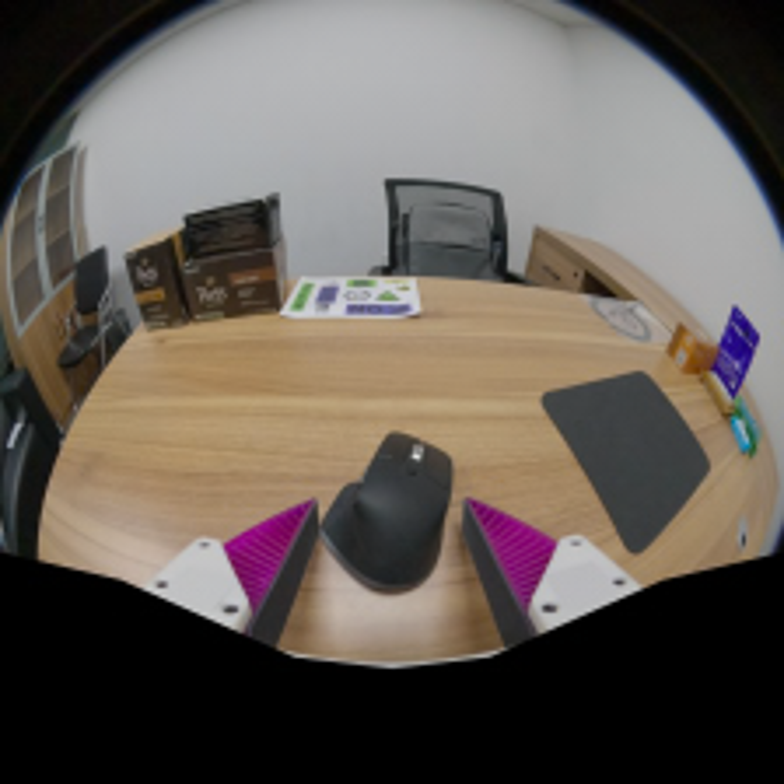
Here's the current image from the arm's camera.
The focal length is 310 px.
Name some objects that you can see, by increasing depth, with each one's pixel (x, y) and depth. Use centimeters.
- black computer mouse: [386, 526]; 16.6 cm
- dark brown box: [152, 267]; 30.8 cm
- dark brown box: [232, 285]; 36.8 cm
- sticker sheet: [313, 295]; 45.3 cm
- sticker sheet: [631, 320]; 49.8 cm
- black office chair: [435, 229]; 80.3 cm
- wooden cabinet: [561, 260]; 98.2 cm

